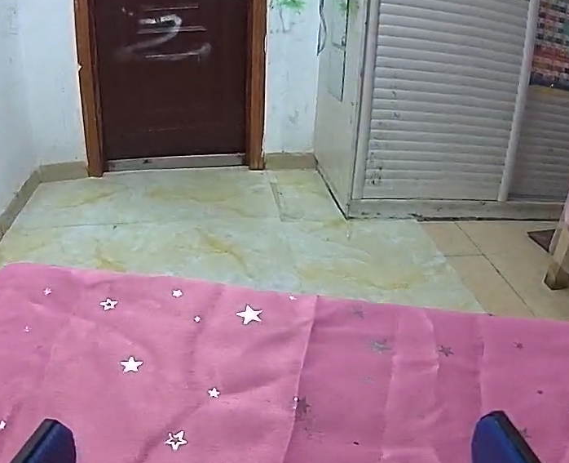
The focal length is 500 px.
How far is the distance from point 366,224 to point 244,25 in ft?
3.68

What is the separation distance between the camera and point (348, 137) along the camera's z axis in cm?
198.8

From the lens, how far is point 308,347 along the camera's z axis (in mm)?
262

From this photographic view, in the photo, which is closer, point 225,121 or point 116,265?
point 116,265

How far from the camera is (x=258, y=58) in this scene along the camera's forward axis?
2300 millimetres

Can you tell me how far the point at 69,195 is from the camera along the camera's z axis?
2.21 m

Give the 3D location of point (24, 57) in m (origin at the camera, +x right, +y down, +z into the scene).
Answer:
(-1.227, -0.865, 2.077)

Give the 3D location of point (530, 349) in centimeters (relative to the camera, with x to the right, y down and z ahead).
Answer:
(14.8, 6.7, 26.8)

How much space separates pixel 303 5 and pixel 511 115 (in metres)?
1.06

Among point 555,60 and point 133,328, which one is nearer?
point 133,328

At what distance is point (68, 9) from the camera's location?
203.1 cm

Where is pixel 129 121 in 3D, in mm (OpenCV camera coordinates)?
(-767, -561, 2383)

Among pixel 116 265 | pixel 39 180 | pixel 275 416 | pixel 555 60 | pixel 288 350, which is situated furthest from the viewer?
pixel 39 180

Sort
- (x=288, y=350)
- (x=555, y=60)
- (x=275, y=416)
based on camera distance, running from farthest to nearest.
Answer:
(x=555, y=60)
(x=288, y=350)
(x=275, y=416)

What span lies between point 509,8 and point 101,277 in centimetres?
198.6

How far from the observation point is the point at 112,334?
26.1 cm

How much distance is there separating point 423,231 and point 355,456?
1894mm

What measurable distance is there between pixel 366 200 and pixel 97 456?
6.325 feet

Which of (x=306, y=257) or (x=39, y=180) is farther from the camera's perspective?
(x=39, y=180)

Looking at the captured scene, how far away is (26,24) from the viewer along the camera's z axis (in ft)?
6.57

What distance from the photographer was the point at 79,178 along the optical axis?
7.837ft

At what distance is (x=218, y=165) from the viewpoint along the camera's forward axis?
255.6 cm

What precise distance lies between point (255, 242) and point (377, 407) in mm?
1657
